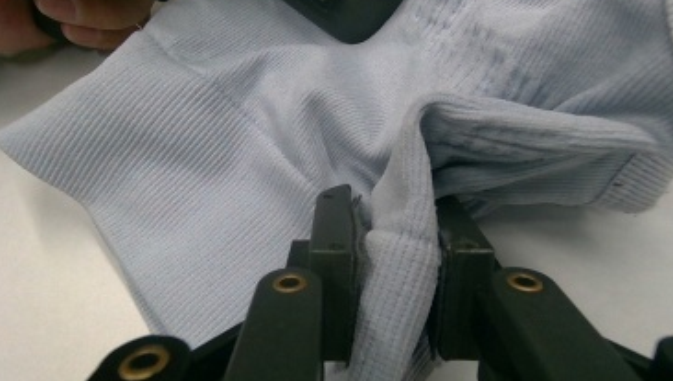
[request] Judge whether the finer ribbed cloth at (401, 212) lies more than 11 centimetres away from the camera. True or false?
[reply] false
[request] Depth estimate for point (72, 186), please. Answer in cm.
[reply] ~12 centimetres
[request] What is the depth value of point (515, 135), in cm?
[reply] ~8 centimetres
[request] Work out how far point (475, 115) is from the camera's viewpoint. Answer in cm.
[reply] ~8 centimetres
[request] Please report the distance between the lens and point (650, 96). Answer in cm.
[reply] ~8 centimetres
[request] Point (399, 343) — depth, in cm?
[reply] ~7 centimetres
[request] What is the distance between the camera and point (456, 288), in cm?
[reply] ~7 centimetres
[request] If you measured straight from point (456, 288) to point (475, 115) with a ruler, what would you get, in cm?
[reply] ~4 centimetres
